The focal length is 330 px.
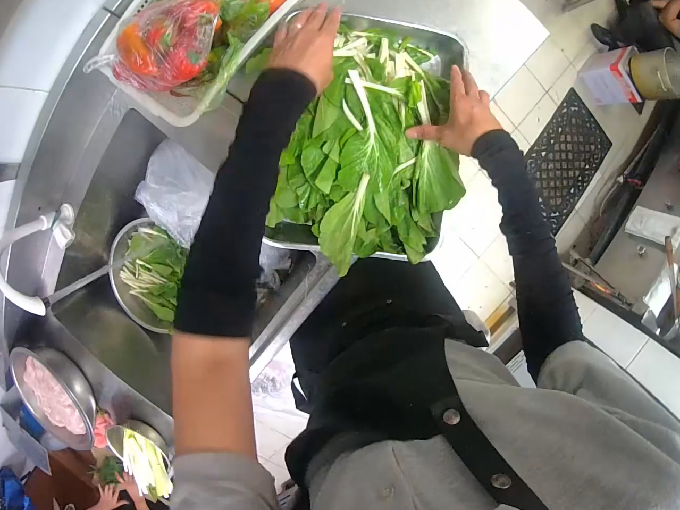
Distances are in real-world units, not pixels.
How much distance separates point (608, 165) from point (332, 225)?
6.277ft

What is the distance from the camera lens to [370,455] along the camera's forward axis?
0.229 meters

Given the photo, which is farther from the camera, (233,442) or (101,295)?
(101,295)

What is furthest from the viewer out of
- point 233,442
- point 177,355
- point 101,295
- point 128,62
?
point 101,295

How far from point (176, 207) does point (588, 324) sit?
1.388 m

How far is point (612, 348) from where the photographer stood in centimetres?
79.9

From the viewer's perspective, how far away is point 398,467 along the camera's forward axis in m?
0.202

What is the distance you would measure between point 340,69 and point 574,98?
5.499 ft

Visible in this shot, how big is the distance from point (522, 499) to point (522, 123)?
1648 mm

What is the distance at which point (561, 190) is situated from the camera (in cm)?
144.6

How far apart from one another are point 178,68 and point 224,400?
387mm

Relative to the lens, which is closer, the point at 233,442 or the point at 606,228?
the point at 233,442

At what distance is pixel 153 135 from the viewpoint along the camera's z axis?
2.343 ft

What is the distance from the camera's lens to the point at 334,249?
511 mm

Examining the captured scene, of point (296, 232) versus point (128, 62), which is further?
point (296, 232)

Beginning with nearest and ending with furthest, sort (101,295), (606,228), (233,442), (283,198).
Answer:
(233,442) → (283,198) → (101,295) → (606,228)

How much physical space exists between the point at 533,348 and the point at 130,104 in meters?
0.803

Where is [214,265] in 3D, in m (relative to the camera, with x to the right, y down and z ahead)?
(-0.119, 0.010, 0.295)

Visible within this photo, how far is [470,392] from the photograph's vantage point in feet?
0.849

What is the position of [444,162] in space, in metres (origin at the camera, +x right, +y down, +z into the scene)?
(0.153, -0.137, 0.453)

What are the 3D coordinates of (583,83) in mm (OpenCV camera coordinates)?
(1343, -990, 1266)

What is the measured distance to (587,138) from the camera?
137.8 centimetres

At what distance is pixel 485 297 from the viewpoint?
1.563 m
